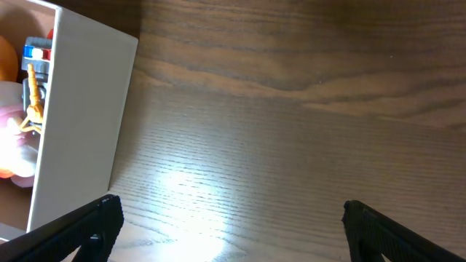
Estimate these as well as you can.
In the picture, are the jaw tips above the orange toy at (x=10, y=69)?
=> No
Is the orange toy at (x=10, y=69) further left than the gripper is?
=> Yes
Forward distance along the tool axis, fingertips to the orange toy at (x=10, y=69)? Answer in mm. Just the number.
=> 177
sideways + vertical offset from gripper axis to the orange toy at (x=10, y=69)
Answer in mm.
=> left by 233 / up by 27
